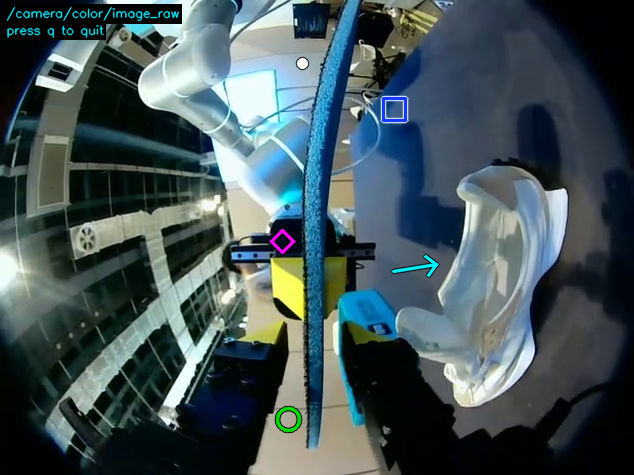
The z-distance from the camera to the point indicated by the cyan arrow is 35 cm.
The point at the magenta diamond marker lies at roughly 19 cm from the camera.
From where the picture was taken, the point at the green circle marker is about 146 cm away.
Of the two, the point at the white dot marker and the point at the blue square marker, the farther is the point at the white dot marker.
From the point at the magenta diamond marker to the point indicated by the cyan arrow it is 30 cm.
